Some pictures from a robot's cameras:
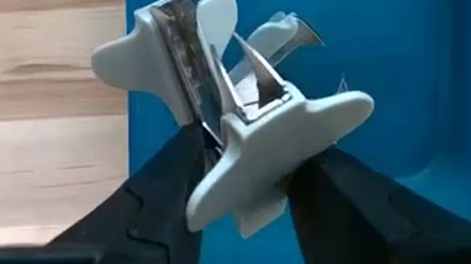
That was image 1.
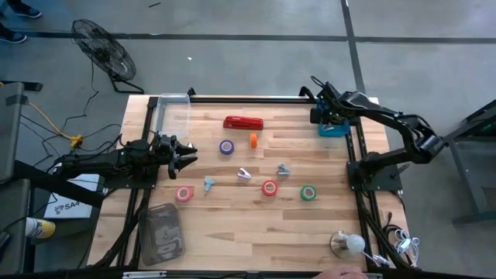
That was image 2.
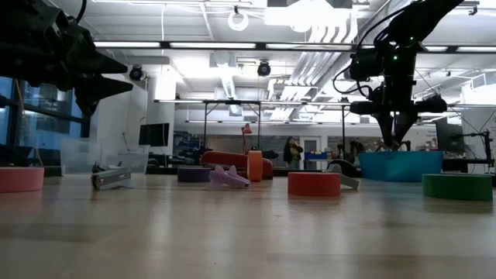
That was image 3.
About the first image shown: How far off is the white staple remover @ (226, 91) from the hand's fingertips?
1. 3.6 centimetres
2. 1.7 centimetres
2

